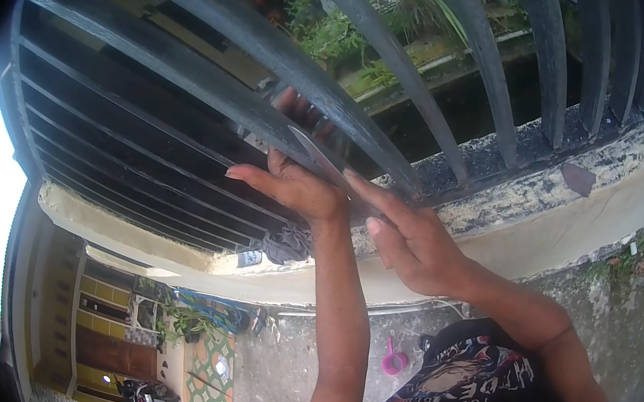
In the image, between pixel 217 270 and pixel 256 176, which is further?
pixel 217 270

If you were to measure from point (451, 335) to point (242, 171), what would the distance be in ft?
1.81

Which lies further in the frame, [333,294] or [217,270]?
[217,270]

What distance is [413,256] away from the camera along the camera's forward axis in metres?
0.20

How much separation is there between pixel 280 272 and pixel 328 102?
1.235 ft

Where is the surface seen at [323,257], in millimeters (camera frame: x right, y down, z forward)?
(1, 63, 271)

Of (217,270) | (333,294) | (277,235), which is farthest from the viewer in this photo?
(217,270)

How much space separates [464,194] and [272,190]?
22.9 cm

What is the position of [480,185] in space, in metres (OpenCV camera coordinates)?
(0.195, -0.019, 0.254)

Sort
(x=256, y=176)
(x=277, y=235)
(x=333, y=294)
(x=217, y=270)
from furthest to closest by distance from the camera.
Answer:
(x=217, y=270) → (x=277, y=235) → (x=333, y=294) → (x=256, y=176)

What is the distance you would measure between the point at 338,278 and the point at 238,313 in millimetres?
2623

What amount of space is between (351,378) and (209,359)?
367.1cm

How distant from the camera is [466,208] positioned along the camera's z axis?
0.901 ft

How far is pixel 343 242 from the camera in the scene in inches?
10.76

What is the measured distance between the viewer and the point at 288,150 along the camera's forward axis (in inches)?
8.90

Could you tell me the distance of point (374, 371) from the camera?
1.36 meters

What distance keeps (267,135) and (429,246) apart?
17.4cm

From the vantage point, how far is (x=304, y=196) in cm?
22.2

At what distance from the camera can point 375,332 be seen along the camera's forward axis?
1.48 m

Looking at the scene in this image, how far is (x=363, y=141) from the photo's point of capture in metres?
0.21

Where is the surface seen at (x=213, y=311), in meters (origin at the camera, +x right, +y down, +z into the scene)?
(-1.231, 1.237, 2.363)

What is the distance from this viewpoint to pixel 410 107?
4.543 feet
